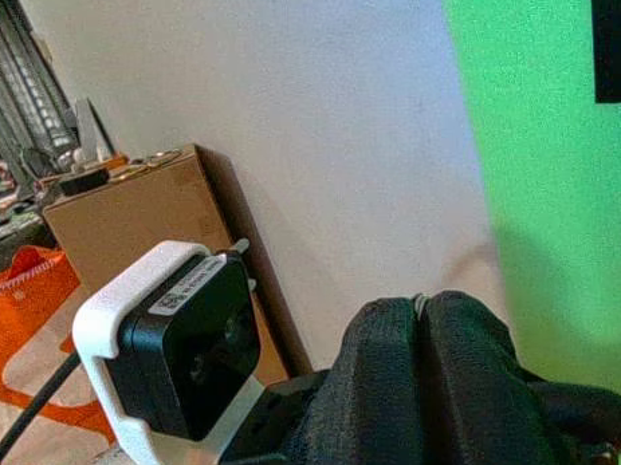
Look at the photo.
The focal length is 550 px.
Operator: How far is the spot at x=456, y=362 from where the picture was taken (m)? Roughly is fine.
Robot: 0.07
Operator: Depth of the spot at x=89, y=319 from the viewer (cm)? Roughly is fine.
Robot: 13
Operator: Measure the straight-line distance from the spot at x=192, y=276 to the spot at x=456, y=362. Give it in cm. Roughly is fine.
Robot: 9
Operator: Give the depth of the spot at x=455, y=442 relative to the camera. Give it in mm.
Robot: 61
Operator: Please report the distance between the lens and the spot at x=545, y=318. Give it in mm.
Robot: 244
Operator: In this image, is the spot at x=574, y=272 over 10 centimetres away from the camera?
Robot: yes
